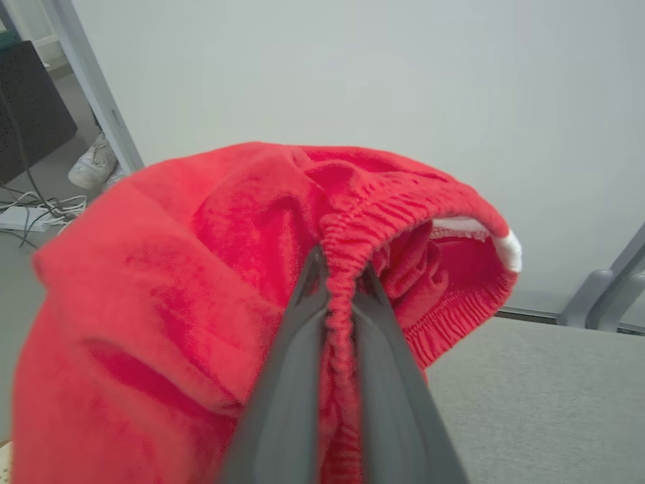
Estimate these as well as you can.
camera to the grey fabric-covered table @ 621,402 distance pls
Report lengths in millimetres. 321 millimetres
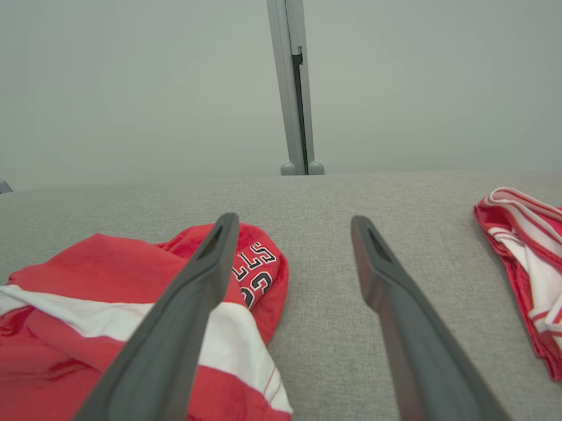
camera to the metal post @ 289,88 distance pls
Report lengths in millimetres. 625 millimetres
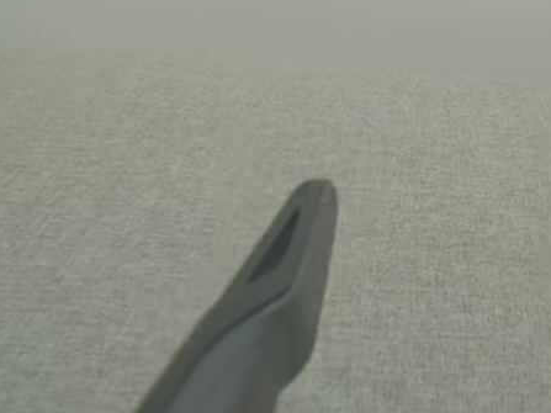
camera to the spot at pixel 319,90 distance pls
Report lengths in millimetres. 334 millimetres
